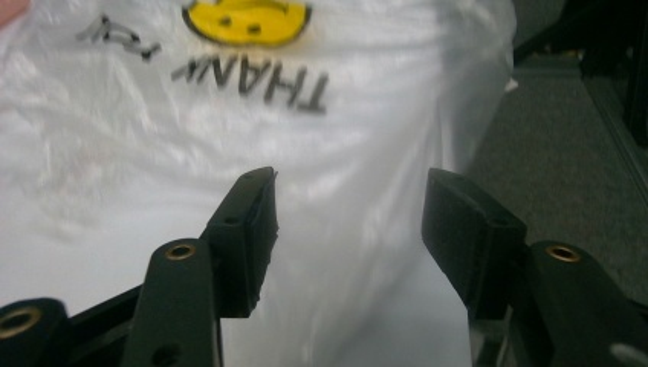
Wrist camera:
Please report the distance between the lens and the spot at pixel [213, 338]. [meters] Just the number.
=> 0.049
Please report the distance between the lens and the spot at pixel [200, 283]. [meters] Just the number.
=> 0.059
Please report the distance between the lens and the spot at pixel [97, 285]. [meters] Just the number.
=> 0.161
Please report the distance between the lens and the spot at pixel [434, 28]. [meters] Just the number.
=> 0.266
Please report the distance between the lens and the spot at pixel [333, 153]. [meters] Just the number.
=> 0.194
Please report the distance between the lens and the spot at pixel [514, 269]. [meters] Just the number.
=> 0.072
